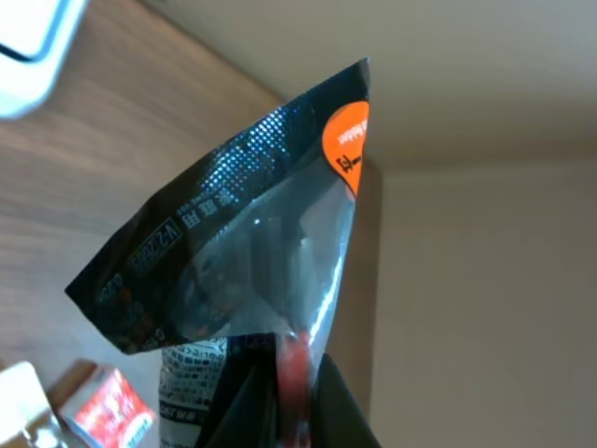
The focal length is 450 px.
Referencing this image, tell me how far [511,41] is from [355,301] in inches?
20.41

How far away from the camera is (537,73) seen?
1.699 feet

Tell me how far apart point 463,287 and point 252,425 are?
83.5 cm

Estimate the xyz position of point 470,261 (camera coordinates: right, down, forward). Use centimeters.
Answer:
(32.4, 7.0, 83.5)

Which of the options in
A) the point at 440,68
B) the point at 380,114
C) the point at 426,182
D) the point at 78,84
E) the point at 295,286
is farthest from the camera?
the point at 426,182

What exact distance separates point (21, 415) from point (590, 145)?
822 mm

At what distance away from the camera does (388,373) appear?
882mm

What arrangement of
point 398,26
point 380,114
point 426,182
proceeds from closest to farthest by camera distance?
point 398,26 → point 380,114 → point 426,182

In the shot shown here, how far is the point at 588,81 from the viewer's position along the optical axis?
0.53 meters

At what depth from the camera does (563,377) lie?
722 millimetres

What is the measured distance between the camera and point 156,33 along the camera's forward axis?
0.45m

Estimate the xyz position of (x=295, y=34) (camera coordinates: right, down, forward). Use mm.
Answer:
(-3, -207, 482)

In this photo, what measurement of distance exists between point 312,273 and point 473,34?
461mm

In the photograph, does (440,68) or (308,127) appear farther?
(440,68)

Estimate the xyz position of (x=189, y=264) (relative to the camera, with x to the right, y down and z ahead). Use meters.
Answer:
(-0.022, 0.008, 0.090)

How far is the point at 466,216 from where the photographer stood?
852 millimetres

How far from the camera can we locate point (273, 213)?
3.44 inches

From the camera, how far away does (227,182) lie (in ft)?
0.30

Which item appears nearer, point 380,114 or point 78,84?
point 78,84

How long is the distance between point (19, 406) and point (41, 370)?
0.04 metres

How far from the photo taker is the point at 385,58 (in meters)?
0.51

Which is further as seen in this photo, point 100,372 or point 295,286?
point 100,372

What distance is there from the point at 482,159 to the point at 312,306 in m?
0.81
